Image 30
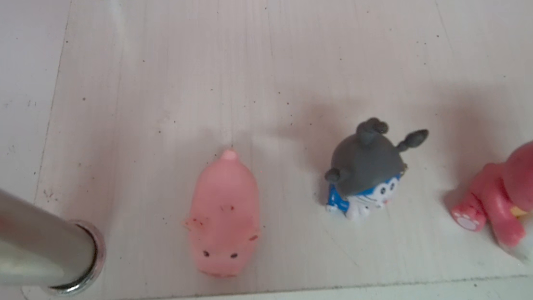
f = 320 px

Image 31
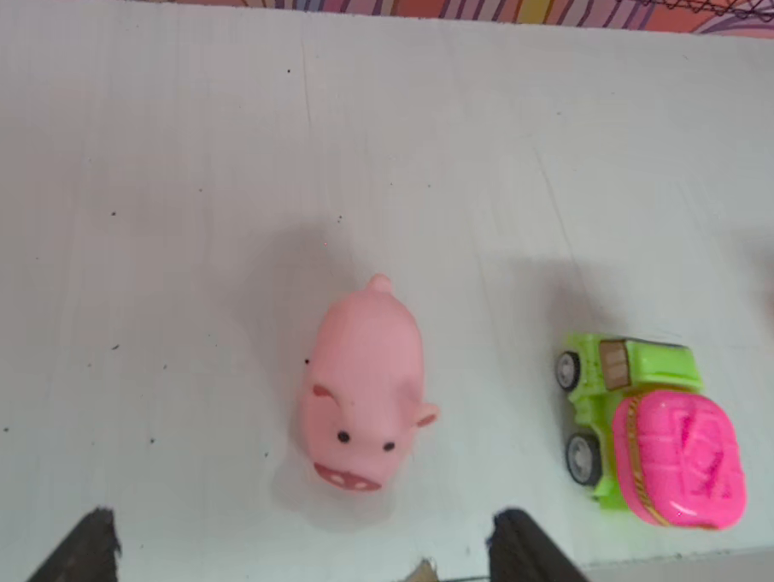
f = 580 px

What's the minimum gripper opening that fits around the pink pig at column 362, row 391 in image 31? about 1.3 inches
